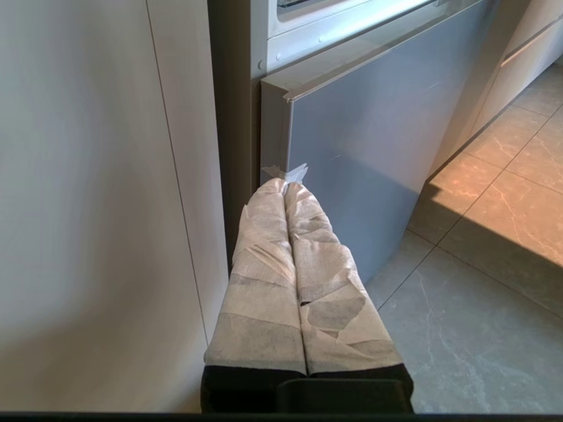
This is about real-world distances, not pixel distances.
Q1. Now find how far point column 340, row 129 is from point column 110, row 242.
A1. Approx. 32.3cm.

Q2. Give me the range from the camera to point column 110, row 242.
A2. Approx. 41.2cm.

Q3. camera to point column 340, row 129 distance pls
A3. Approx. 52.2cm.

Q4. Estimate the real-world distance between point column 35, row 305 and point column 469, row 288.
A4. Approx. 118.4cm.

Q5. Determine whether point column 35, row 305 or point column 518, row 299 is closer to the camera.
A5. Point column 35, row 305.

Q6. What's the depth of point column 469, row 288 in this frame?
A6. Approx. 121.7cm.

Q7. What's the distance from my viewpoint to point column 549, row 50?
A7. Approx. 197.8cm.

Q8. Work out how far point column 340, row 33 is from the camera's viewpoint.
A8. Approx. 52.3cm.

